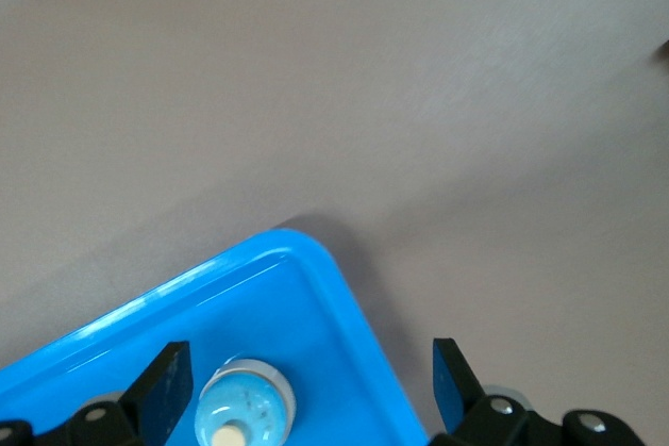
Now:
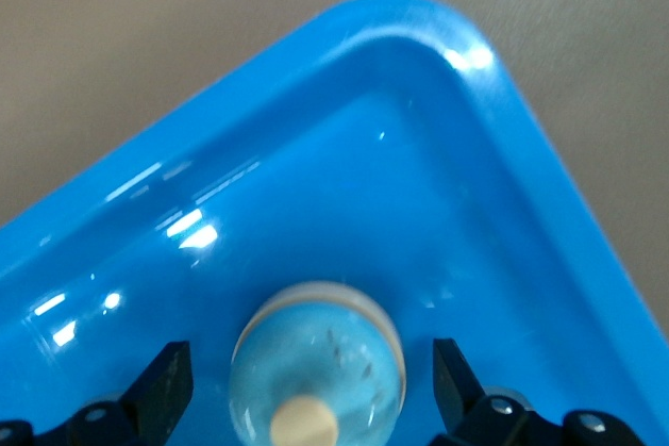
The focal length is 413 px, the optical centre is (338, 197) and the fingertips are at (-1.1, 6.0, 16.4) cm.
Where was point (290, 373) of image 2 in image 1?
[225, 412]
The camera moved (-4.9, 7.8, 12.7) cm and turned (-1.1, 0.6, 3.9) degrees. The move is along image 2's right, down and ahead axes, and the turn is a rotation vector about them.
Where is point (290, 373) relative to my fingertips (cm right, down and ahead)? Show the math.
Same point in image 1: (225, 412)
Lens distortion: small
Without the rotation = (225, 412) rotated by (1.1, -0.6, -3.9) degrees = (236, 410)
Disparity in x = 236 − 290 = -54 px
Pixels from centre = 236 − 338 = -102 px
Depth = (focal length × move right − pixels from centre × move ahead) ÷ disparity = (413 × (-4.9) − (-102) × 12.7) ÷ (-54) = (-2023.7 − (-1295.4)) ÷ (-54) = -728.3 ÷ (-54) = 13.5 cm
Right of the camera = (x − centre x) × depth ÷ focal length = (290 − 338) × 13.5 ÷ 413 = -1.6 cm
Down from the camera = (y − centre y) × depth ÷ focal length = (373 − 197) × 13.5 ÷ 413 = 5.8 cm
From the fingertips = (right, down, depth) − fingertips = (-1.6, 5.8, 13.5) − (-1.1, 6.0, 16.4) = (-0.5, -0.2, -2.9) cm
If I closed now, would that point be between the fingertips? maybe
